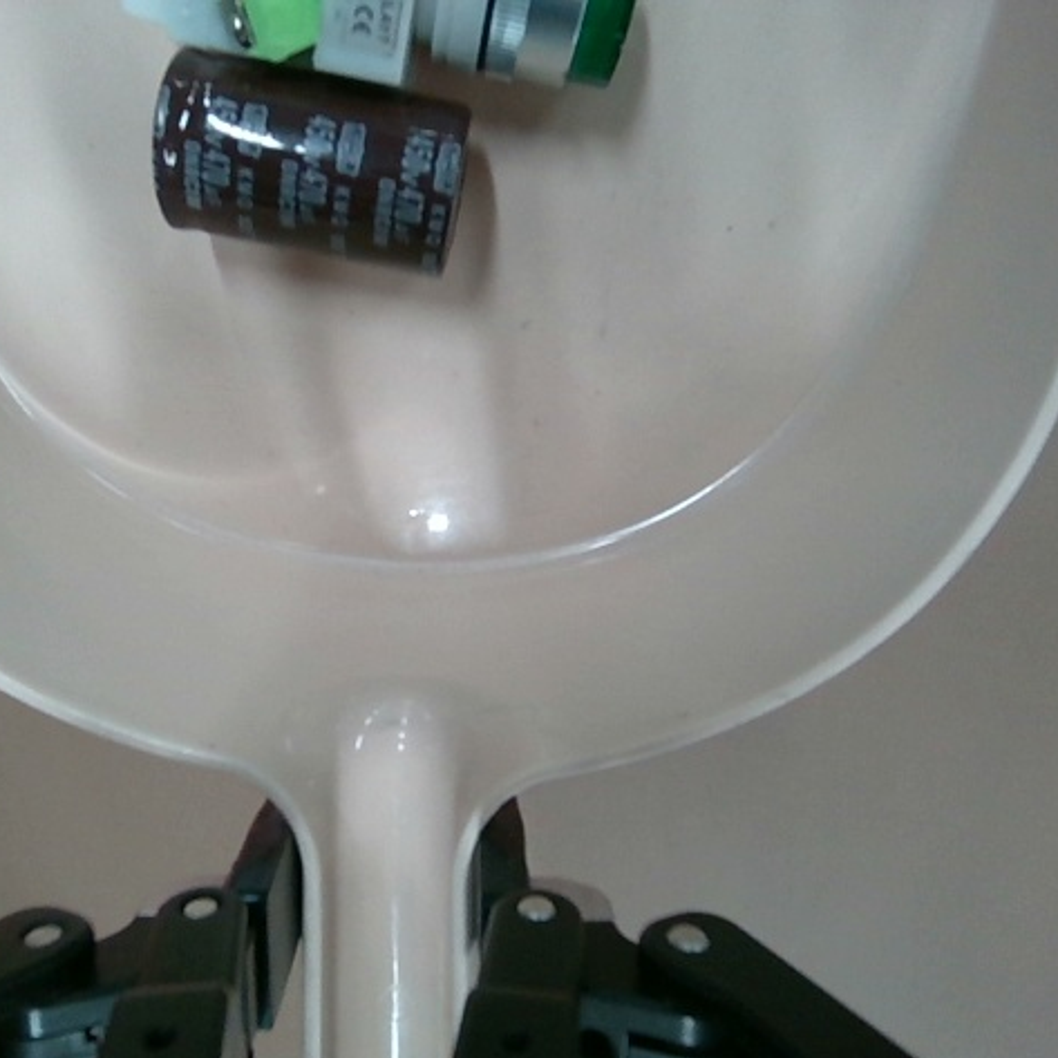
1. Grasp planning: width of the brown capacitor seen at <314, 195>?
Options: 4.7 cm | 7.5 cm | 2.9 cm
2.9 cm
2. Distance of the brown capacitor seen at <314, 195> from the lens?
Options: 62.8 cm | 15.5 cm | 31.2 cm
15.5 cm
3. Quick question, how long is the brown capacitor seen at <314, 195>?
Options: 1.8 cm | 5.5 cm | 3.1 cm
5.5 cm
